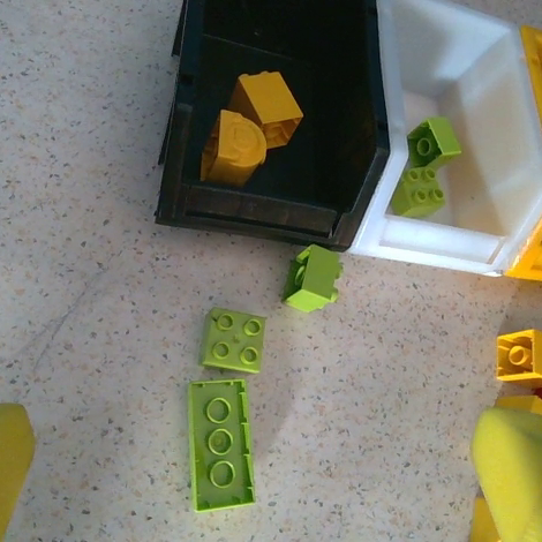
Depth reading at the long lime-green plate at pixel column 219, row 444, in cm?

23.8 centimetres

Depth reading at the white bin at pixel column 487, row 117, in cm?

33.3 centimetres

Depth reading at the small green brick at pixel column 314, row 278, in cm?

26.3 centimetres

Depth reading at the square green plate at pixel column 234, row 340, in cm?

24.9 centimetres

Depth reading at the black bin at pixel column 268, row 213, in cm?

26.0 centimetres

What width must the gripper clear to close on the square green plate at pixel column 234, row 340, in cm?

3.4 centimetres

